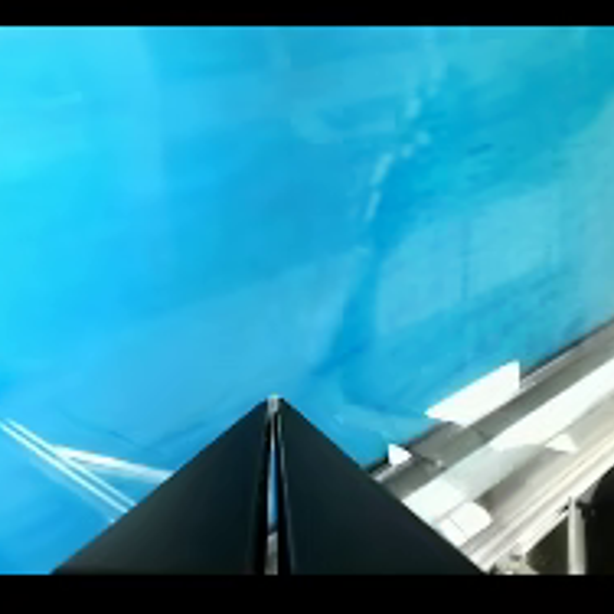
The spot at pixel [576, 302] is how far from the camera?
0.707 m
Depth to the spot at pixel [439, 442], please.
0.606 m
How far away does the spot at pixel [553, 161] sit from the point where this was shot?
0.634 m
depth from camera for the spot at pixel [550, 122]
0.618 m
